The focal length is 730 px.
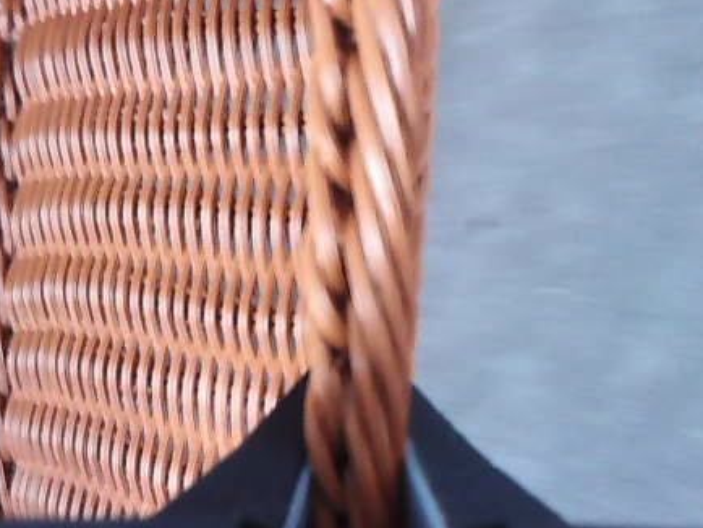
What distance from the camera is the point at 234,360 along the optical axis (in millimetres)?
207

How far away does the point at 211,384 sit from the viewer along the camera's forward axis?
21.1 cm

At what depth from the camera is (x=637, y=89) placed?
24.4cm

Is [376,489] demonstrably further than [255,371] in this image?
No

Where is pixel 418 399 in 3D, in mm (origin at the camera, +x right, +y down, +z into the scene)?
(10, 21, 114)

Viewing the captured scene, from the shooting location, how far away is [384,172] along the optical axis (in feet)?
0.311

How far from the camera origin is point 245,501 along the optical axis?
0.276 ft

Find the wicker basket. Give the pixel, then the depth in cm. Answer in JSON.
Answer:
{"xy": [156, 209], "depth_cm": 22.4}

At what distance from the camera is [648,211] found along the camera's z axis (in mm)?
241

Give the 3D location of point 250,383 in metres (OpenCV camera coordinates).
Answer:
(-0.028, 0.033, 0.203)

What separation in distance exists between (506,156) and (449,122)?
2.5 cm

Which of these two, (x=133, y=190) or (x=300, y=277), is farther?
(x=133, y=190)

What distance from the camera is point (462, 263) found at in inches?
10.24

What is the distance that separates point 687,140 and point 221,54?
0.500ft

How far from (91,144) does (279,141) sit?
0.244ft

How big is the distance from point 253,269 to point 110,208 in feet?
0.199

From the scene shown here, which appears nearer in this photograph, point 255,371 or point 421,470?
point 421,470

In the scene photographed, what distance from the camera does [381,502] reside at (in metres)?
0.096
